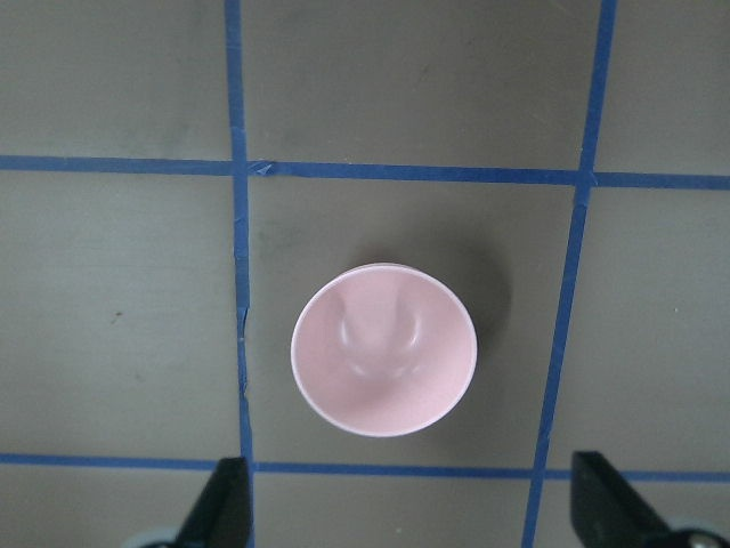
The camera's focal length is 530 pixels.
point 356,101 distance to camera (centimetres): 34.8
Euclidean distance point 195,106 to point 186,98 (centimetres): 0.7
point 469,161 depth estimate (centimetres): 35.9
depth at point 586,174 (centimetres): 36.1
viewer distance to point 368,425 (centimetres): 36.0
camera depth of point 186,98 (centimetres): 34.7
camera range to point 692,57 (centimetres): 33.9
